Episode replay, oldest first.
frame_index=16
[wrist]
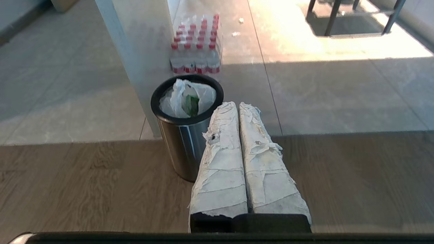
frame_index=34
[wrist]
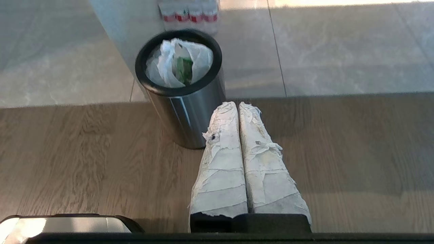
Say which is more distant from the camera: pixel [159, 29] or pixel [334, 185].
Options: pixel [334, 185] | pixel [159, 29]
pixel [159, 29]
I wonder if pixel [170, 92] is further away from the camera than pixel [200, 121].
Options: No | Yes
No
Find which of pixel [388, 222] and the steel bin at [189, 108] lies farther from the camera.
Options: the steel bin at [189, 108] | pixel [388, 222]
pixel [388, 222]
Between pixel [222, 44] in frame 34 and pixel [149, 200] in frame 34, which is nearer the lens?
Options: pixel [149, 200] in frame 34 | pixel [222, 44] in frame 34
pixel [149, 200] in frame 34
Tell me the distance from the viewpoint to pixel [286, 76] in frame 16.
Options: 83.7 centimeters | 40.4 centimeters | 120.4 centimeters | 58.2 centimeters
120.4 centimeters
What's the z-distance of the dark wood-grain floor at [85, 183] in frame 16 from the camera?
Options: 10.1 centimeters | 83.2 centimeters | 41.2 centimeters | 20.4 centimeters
83.2 centimeters
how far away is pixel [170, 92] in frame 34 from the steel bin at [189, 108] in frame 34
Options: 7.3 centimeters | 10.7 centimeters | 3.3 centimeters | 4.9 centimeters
7.3 centimeters
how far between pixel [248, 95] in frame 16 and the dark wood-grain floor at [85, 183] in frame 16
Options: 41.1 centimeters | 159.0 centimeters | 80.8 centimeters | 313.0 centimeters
80.8 centimeters
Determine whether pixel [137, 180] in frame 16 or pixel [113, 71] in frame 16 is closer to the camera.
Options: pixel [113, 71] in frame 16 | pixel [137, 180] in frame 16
pixel [137, 180] in frame 16
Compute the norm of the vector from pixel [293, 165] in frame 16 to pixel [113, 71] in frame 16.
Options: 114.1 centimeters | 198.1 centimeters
114.1 centimeters
